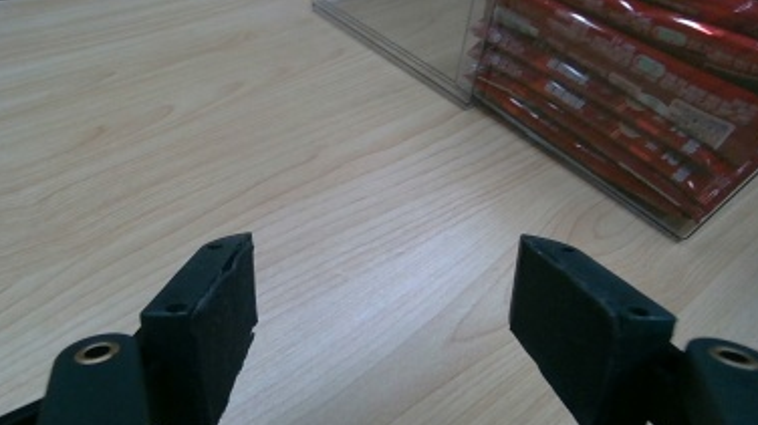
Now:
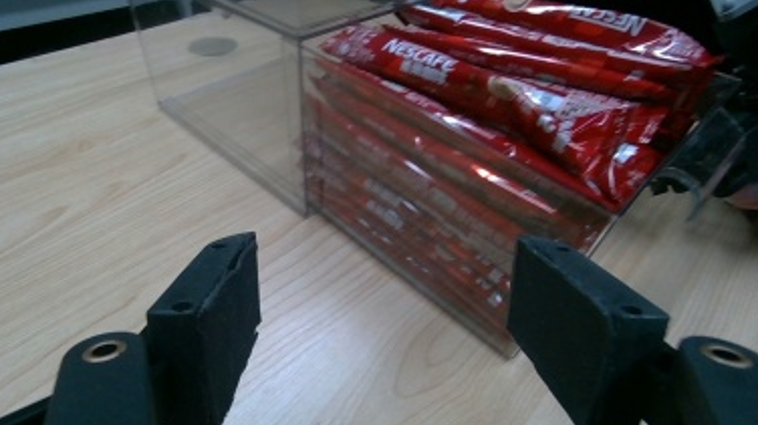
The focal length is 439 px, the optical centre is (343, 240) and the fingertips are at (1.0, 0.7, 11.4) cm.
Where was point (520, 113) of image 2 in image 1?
out of view
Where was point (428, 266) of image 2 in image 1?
[602, 149]
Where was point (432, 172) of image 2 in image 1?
[641, 39]
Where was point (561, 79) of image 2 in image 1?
out of view
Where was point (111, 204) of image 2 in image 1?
[281, 84]
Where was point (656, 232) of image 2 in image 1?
out of view
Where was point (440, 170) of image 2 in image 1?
[652, 36]
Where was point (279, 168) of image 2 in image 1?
[439, 64]
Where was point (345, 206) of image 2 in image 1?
[515, 94]
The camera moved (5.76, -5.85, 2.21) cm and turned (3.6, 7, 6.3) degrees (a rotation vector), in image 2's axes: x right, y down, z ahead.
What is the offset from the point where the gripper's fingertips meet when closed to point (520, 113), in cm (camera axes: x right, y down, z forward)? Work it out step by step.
Same point in image 1: out of view, so can't triangulate
Estimated depth ~ 16.5 cm
Right of the camera = (x - centre x) * depth / focal length = (520 - 343) * 16.5 / 439 = 6.7 cm
Down from the camera = (y - centre y) * depth / focal length = (113 - 240) * 16.5 / 439 = -4.8 cm
Offset = (right, down, depth) - fingertips = (6.7, -4.8, 16.5) - (1.0, 0.7, 11.4) = (5.7, -5.5, 5.1) cm
If I closed now, would that point be between the fingertips? no
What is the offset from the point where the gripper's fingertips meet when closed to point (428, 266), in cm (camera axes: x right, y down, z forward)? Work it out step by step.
Same point in image 1: (602, 149)
Lens distortion: small
Corrected for the turn = (602, 149) rotated by (-3.6, -7, -6.3) degrees = (523, 159)
Shift in y = 159 - 266 = -107 px
Pixels from centre = 159 - 240 = -81 px
Depth = (focal length * move down - pixels from centre * move ahead) / shift = (439 * (-5.85) - (-81) * 2.21) / (-107) = (-2568.15 - (-179.01)) / (-107) = -2389.14 / (-107) = 22.3 cm
Right of the camera = (x - centre x) * depth / focal length = (428 - 343) * 22.3 / 439 = 4.3 cm
Down from the camera = (y - centre y) * depth / focal length = (266 - 240) * 22.3 / 439 = 1.3 cm
Offset = (right, down, depth) - fingertips = (4.3, 1.3, 22.3) - (1.0, 0.7, 11.4) = (3.3, 0.6, 10.9) cm
If I closed now, would that point be between the fingertips? no
